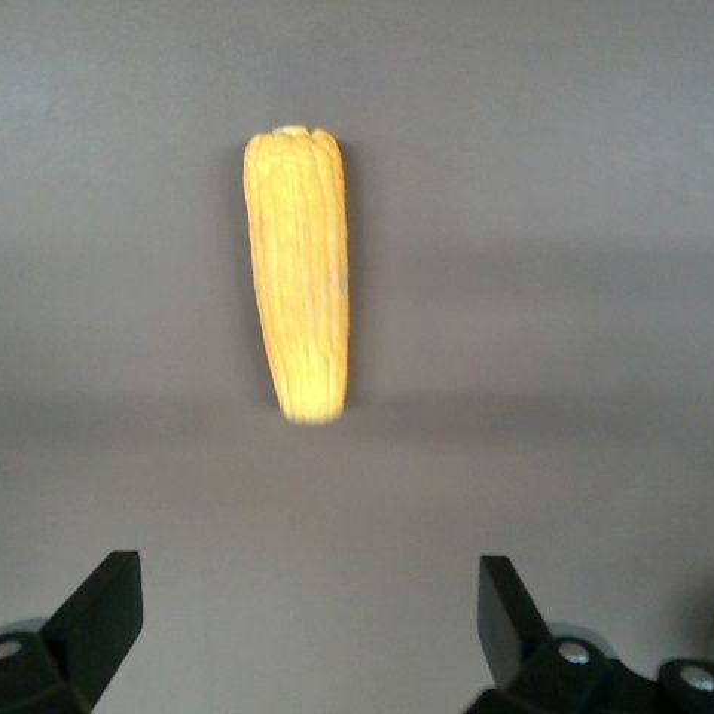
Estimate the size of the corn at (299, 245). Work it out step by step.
Actual span: about 15.7 cm
Endpoints: (289, 126), (316, 424)
Span in the image = sqrt((316 - 289)^2 + (424 - 126)^2) = 299 px
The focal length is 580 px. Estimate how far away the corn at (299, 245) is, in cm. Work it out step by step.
Distance = focal length * actual span / span in the image = 580 * 15.7 / 299 = 30.5 cm
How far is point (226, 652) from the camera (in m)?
0.414
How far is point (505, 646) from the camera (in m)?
0.122
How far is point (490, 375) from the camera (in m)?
0.355
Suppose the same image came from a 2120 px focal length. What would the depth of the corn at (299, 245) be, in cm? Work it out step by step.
Distance = focal length * actual span / span in the image = 2120 * 15.7 / 299 = 111.3 cm
